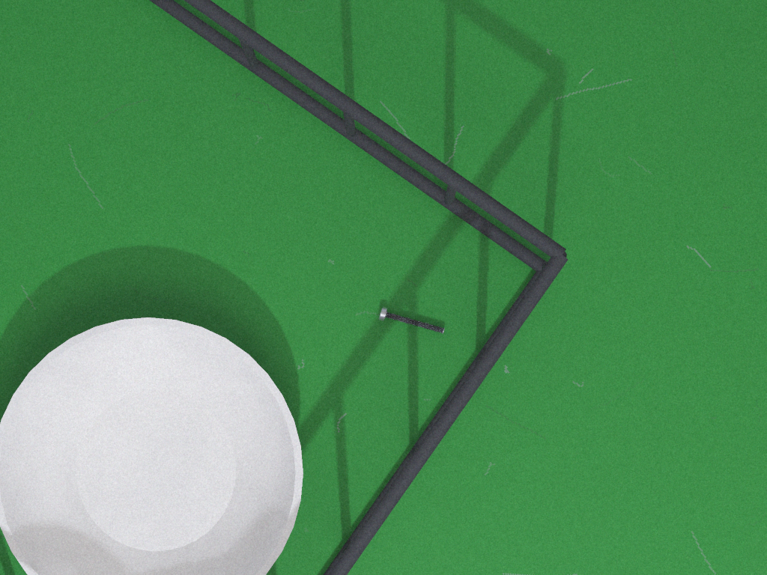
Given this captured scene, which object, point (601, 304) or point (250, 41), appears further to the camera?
point (601, 304)

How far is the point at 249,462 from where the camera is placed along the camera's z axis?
87.0 centimetres

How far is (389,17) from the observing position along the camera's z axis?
2.915 feet

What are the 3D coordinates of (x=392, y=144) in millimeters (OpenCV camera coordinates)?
(3, -53, 798)

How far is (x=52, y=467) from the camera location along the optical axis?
2.845 ft

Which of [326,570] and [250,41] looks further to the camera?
[326,570]

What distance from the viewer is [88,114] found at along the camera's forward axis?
88.7 cm

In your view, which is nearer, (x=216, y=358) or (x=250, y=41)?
(x=250, y=41)

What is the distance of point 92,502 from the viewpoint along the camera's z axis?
0.873 m

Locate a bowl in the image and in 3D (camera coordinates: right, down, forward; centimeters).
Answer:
(148, 457), at (-9.6, 6.9, 87.4)

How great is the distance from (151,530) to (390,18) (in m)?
0.233

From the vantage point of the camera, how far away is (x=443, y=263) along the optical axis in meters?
0.883

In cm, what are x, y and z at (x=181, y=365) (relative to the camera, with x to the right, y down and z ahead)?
(-8.2, 3.2, 86.7)

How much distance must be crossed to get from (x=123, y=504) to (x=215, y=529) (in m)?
0.039

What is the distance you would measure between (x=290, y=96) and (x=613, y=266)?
0.493ft

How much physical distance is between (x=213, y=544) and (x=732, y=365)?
22.4 centimetres

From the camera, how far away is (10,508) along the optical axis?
845 mm

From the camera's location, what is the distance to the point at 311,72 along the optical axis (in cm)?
79.9
